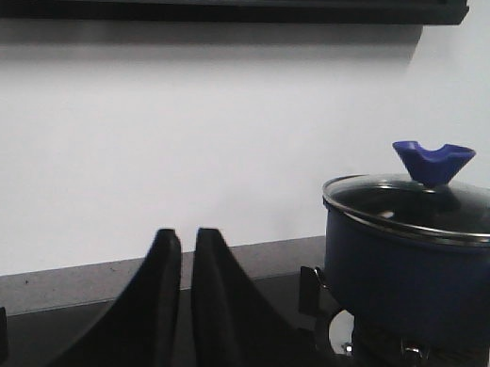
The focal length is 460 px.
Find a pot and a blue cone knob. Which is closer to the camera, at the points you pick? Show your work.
Pot: pixel (407, 257), depth ≈ 32.9 cm
Blue cone knob: pixel (432, 167), depth ≈ 36.6 cm
Depths: 32.9 < 36.6
Closer to the camera: pot
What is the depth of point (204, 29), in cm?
58.6
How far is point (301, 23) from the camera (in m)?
0.554
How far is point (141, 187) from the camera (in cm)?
60.6
